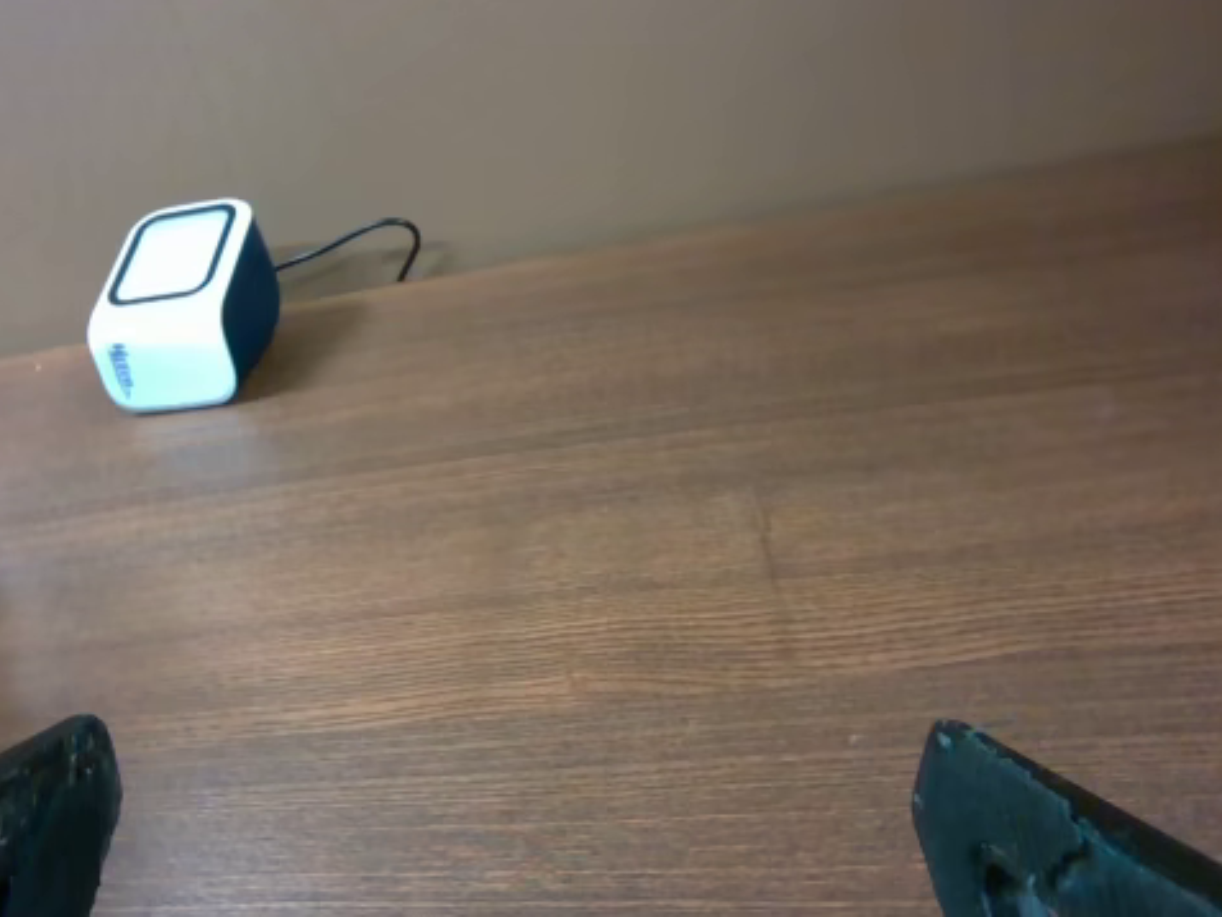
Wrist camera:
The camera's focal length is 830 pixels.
Can you tell how far the white barcode scanner seen at [185, 313] is from the camera? Round it. The white barcode scanner seen at [185, 313] lies at roughly 0.48 metres from the camera.
Jaw opening for the white barcode scanner seen at [185, 313]? Round it. To grasp the white barcode scanner seen at [185, 313], the gripper must open about 0.11 metres.
